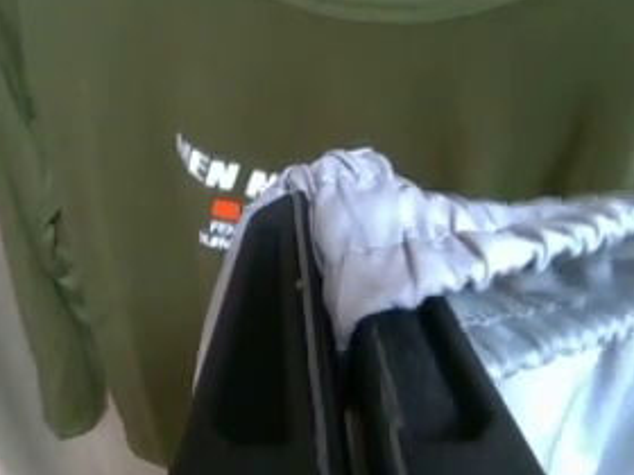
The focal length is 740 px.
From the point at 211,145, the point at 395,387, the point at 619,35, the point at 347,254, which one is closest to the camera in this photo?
the point at 395,387

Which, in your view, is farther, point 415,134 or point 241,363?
point 415,134

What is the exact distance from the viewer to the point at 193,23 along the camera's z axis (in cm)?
39.0

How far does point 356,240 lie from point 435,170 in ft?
0.86

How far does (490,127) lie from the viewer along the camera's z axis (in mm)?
343

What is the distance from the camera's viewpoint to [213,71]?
40.1 cm

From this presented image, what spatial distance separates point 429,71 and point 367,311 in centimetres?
25.9

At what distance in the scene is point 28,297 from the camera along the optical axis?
614mm

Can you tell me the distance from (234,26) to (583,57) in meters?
0.17

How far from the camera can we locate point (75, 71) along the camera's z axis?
449 mm

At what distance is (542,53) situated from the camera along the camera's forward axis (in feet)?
1.04

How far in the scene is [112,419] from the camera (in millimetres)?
772

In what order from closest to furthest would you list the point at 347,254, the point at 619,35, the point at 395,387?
1. the point at 395,387
2. the point at 347,254
3. the point at 619,35

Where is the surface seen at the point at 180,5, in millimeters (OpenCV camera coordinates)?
(-73, -122, 388)

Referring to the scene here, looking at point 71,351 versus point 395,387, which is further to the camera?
point 71,351

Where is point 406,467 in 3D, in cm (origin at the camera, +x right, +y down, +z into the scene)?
(0.9, 2.4, 8.0)

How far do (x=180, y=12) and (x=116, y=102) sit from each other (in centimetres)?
8.4

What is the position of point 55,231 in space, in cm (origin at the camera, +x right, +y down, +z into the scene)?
(-20.3, -0.5, 56.1)

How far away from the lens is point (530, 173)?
1.132 ft

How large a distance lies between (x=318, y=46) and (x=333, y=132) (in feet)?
0.15

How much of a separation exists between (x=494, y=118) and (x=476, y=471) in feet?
0.91

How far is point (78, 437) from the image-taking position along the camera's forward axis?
795 millimetres

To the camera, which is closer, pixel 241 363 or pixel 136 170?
pixel 241 363
